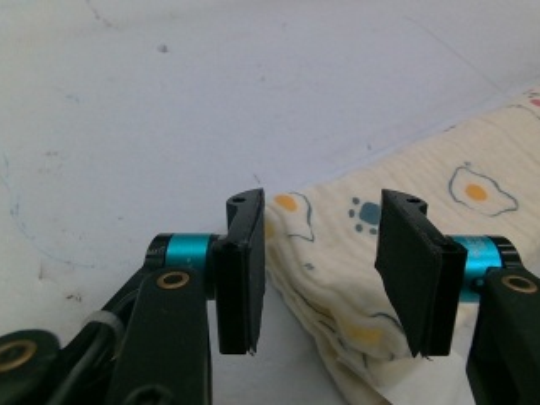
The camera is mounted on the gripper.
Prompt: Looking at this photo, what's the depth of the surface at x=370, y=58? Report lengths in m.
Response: 0.240 metres

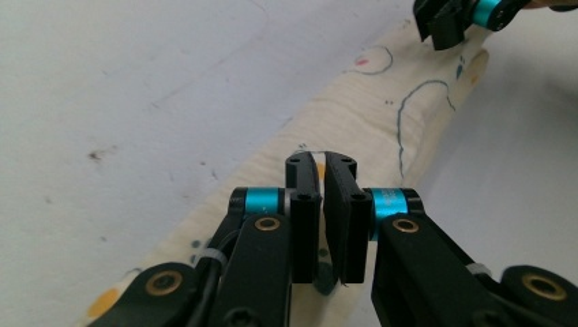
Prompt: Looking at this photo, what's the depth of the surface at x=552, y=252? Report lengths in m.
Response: 0.166 metres

